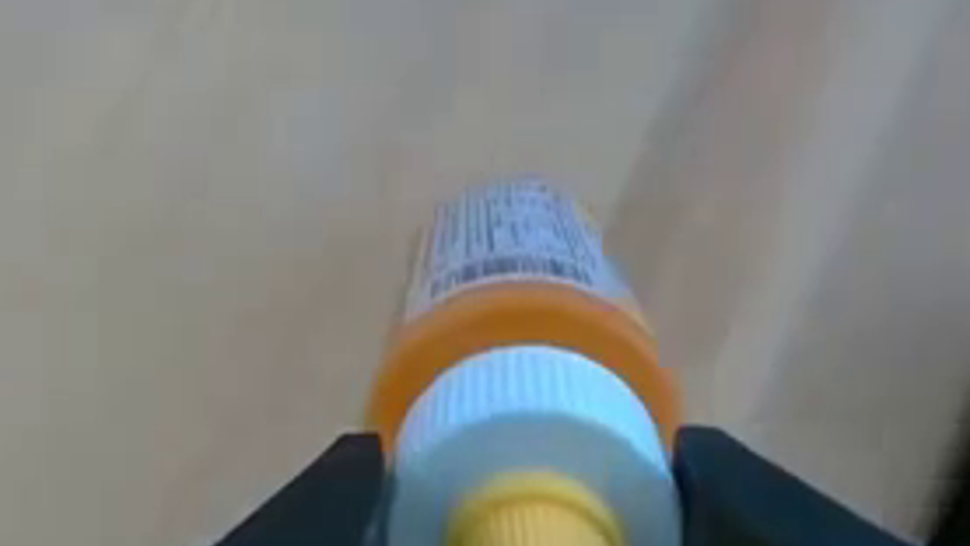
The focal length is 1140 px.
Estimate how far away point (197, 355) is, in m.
0.21
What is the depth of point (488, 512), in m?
0.09
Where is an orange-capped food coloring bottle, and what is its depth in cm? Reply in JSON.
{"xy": [523, 393], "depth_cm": 9.7}
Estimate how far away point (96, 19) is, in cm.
21.6
